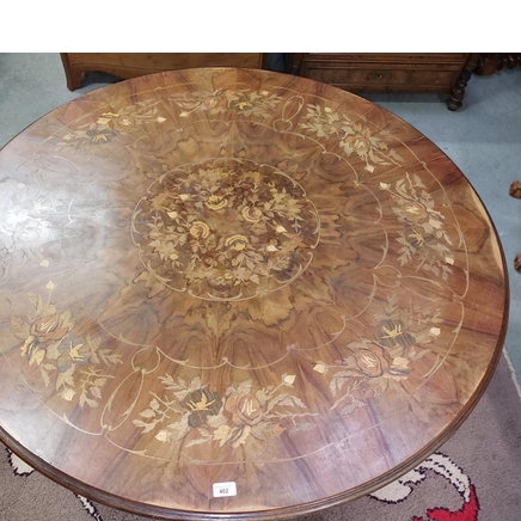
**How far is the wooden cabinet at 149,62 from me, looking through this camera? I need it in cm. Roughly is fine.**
Roughly 271 cm.

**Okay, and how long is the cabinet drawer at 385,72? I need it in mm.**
Roughly 588 mm.

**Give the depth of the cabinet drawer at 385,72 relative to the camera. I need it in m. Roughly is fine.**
Roughly 2.75 m.

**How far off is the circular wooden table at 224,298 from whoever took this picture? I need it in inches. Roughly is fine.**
Roughly 64 in.

